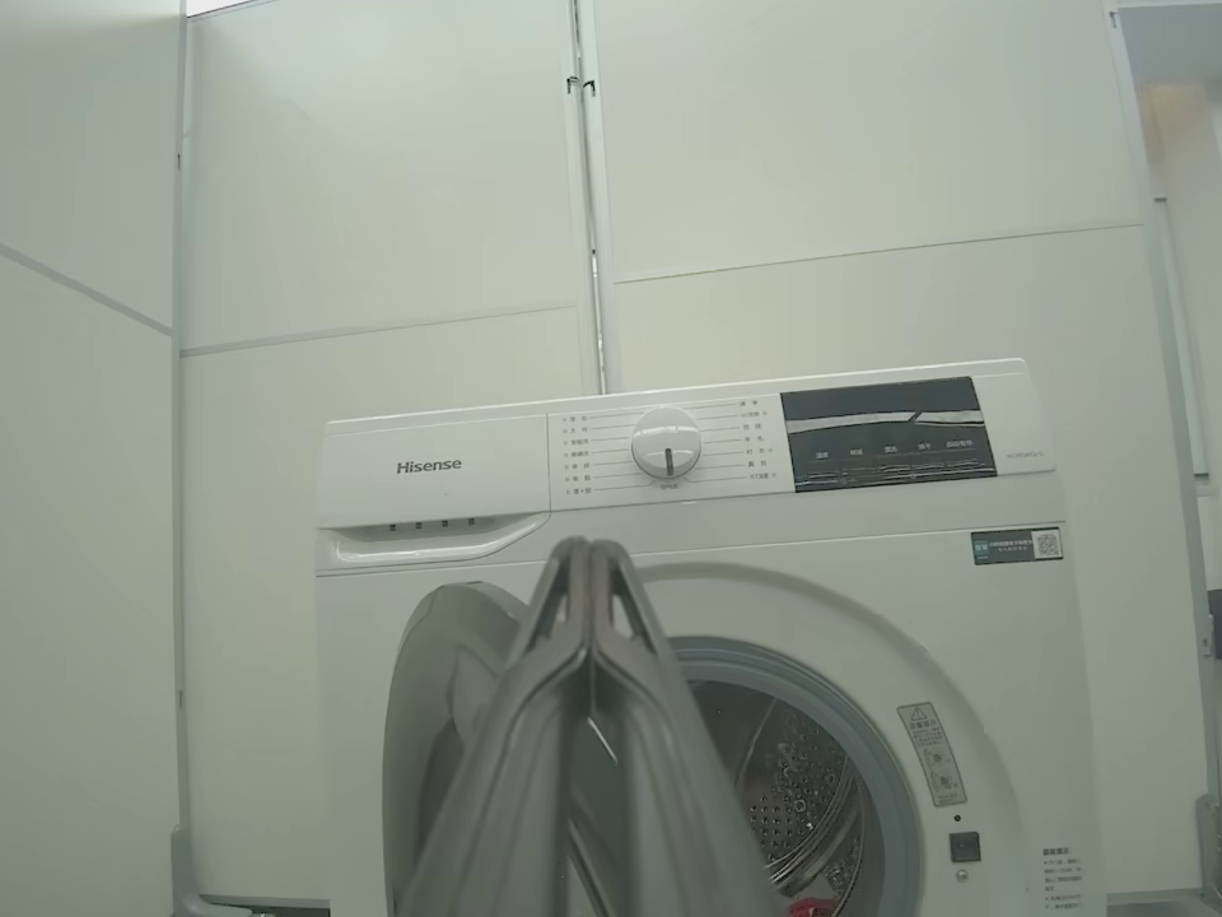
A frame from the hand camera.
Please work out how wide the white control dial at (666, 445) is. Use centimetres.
4.5 centimetres
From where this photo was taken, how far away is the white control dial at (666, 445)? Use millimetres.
380 millimetres
